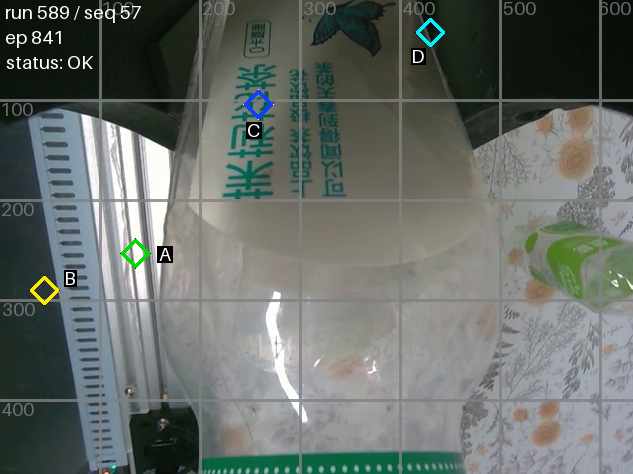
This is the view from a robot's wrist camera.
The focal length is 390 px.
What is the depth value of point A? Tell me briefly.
The estimated depth of point A from the camera is 36.1cm.
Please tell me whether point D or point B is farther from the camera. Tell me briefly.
Of point D and point B, the camera is farther from point B.
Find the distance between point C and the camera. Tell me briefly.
Measured from the camera, point C is 6.5cm away.
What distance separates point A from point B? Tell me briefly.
Straight-line distance, point A to point B: 9.3cm.
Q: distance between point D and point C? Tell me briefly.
The straight-line distance between point D and point C is 5.1cm.
